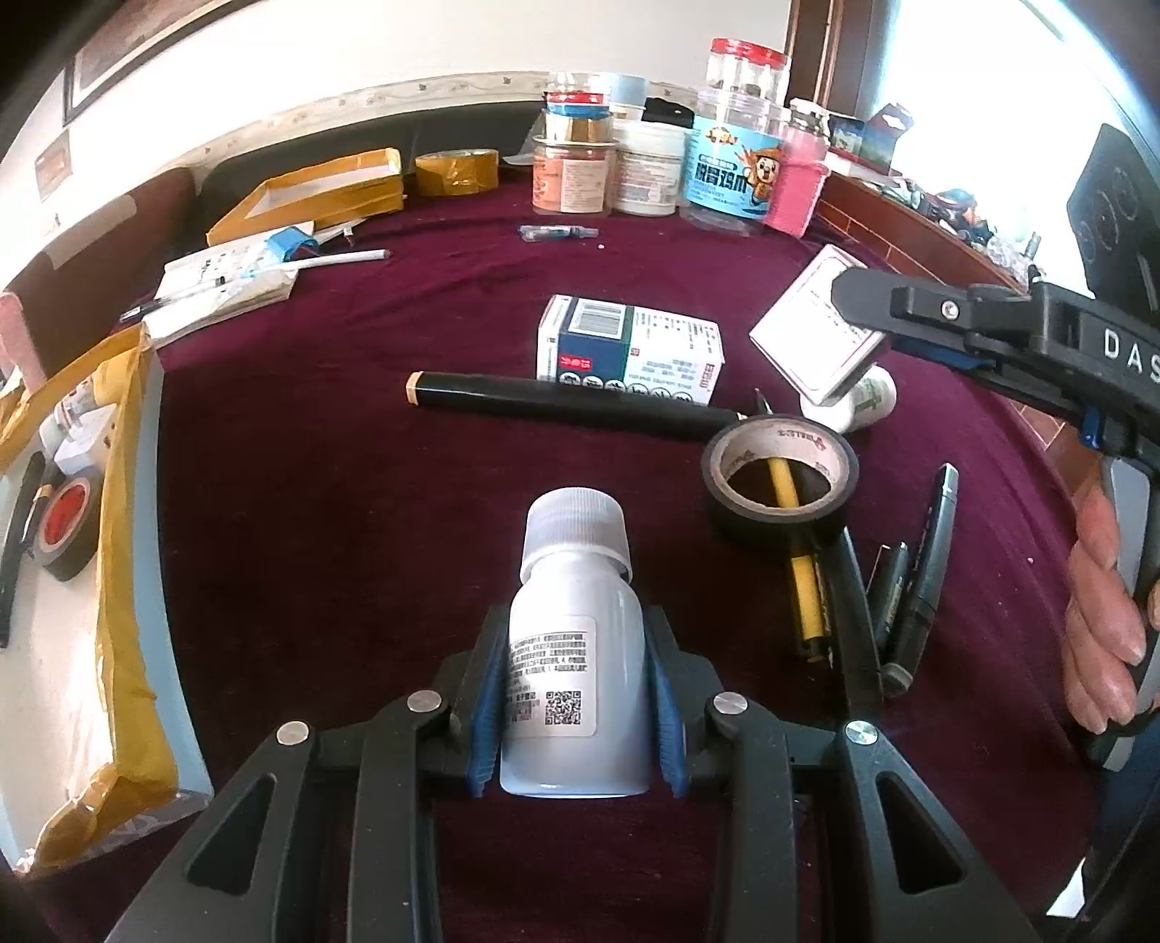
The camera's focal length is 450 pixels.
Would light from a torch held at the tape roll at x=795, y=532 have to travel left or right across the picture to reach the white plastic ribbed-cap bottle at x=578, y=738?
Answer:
left
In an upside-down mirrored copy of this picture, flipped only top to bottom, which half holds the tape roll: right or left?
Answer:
right
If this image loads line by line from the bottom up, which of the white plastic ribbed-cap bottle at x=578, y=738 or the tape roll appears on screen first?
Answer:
the white plastic ribbed-cap bottle
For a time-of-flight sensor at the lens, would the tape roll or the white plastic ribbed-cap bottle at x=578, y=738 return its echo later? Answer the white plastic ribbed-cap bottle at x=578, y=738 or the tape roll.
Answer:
the tape roll
